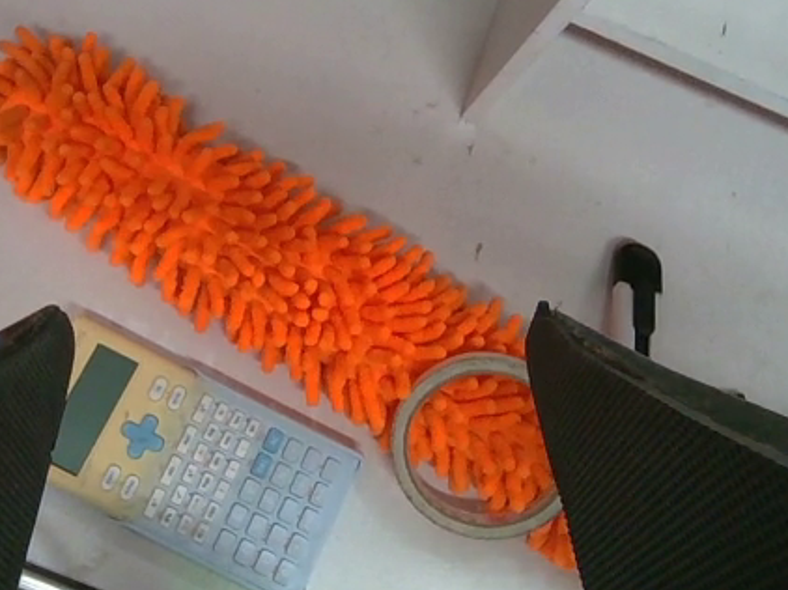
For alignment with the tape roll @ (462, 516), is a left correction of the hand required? no
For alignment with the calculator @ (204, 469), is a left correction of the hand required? yes
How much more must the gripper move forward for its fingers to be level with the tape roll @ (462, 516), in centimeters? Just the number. 4.3
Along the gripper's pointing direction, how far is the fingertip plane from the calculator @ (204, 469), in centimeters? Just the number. 5.8
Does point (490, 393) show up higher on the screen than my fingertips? no
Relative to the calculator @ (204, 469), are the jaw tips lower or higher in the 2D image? higher
